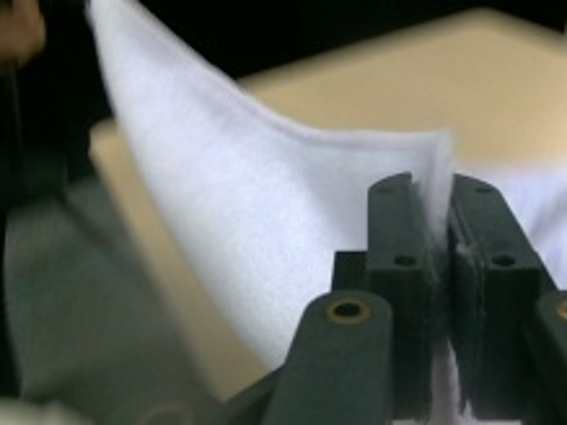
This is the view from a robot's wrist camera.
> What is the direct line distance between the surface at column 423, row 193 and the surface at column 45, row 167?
49.4 cm
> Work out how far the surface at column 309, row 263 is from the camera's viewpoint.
13.9 cm
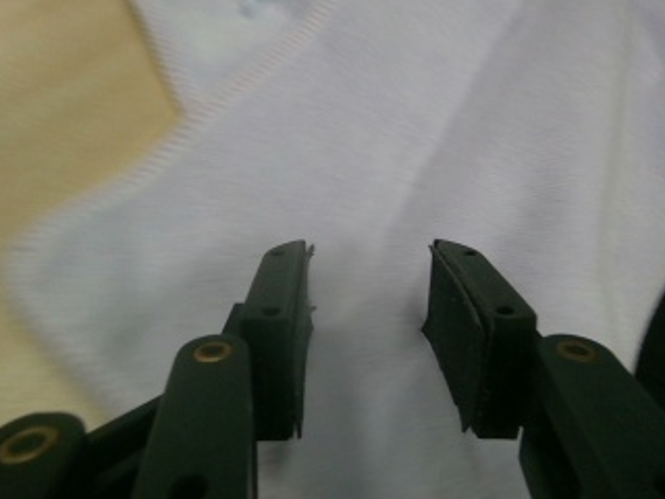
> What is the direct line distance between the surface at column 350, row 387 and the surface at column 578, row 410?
8.1 cm
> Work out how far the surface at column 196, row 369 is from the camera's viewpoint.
6.4 cm
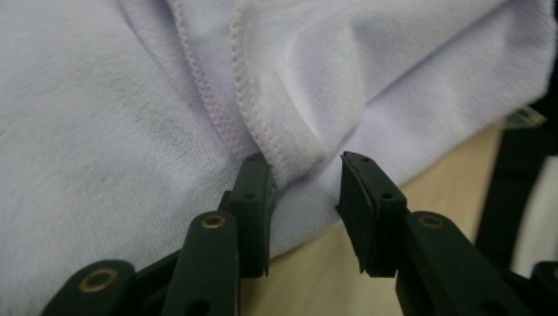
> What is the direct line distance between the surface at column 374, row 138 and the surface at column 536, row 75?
12.8 cm
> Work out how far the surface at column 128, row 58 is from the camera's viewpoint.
11.8 cm
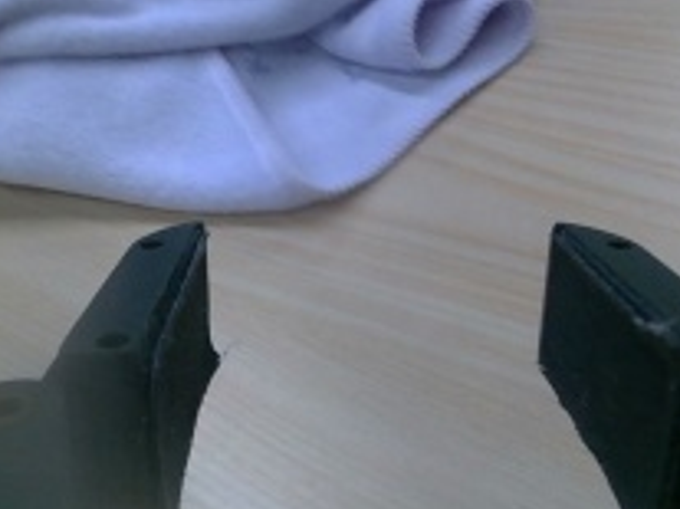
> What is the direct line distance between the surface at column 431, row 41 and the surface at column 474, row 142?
3.8 cm
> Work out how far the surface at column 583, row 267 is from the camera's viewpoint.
8.6 cm
